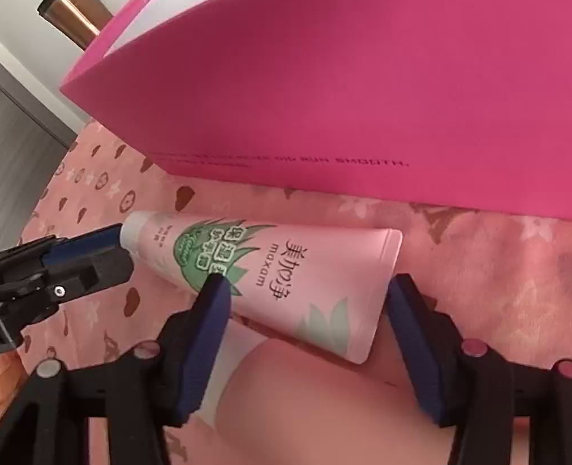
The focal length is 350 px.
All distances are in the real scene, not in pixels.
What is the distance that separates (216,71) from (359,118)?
0.047 meters

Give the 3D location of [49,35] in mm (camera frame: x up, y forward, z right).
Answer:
(535, 708, -698)

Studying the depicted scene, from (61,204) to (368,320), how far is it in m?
0.383

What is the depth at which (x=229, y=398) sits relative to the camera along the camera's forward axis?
105mm

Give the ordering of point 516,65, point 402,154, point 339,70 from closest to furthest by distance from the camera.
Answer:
1. point 516,65
2. point 339,70
3. point 402,154

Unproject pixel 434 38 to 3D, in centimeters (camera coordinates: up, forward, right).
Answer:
(3.9, 5.8, 3.0)

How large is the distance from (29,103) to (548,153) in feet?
5.079

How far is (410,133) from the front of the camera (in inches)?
3.70

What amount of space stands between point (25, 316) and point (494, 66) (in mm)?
179

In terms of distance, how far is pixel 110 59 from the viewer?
4.47 inches

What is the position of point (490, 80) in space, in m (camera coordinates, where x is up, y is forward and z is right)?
(0.032, 0.061, 0.045)

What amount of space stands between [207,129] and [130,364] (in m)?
0.103

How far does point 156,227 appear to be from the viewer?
171 mm

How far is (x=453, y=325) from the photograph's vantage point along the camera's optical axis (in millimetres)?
86

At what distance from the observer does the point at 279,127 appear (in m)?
0.119

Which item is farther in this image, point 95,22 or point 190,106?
point 95,22

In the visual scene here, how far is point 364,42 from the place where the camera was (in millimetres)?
68

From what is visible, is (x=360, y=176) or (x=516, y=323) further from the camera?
(x=360, y=176)

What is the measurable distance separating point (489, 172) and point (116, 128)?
0.672 feet

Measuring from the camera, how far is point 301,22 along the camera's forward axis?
69 millimetres

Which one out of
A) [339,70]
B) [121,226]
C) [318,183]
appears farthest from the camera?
[121,226]

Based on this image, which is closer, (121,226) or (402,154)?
(402,154)

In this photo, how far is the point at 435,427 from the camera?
0.079 m
